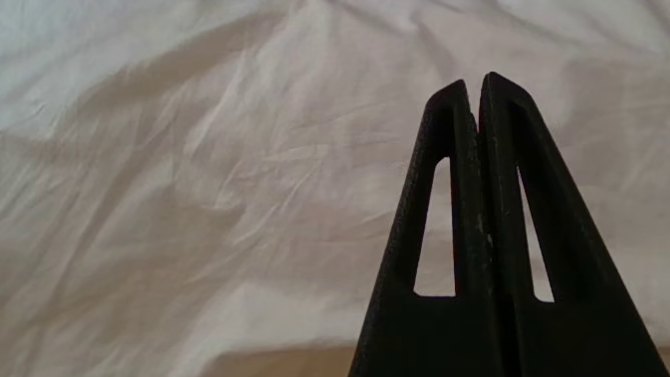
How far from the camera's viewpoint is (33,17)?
0.413 m

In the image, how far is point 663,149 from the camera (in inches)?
12.24

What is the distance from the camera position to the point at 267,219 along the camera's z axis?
0.306 meters

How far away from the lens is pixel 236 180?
1.034 ft

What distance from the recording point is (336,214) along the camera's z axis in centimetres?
30.1

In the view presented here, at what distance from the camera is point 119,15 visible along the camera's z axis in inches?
15.76

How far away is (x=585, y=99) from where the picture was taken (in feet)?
1.070
